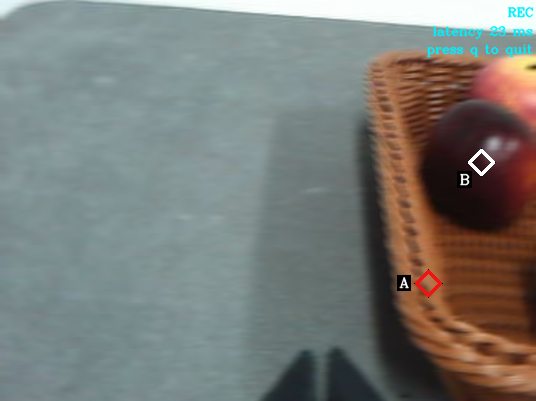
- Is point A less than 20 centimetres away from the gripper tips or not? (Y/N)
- Y
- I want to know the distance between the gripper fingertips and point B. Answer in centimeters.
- approx. 22.9 centimetres
